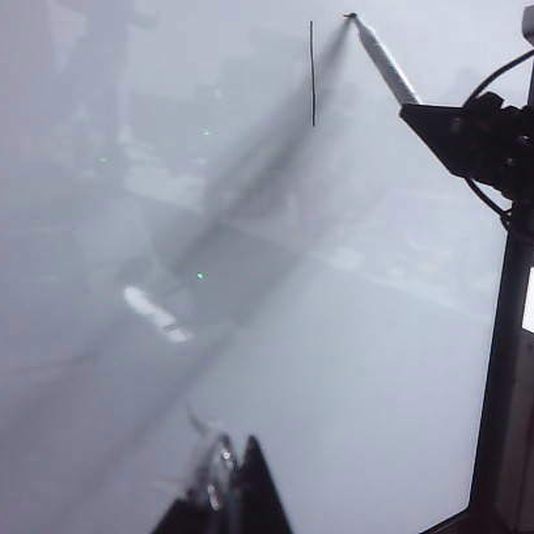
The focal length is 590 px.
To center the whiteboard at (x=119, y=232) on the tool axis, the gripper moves 4.6 in to the left and 5.2 in down.
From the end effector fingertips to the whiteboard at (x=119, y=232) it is 13.6 in.
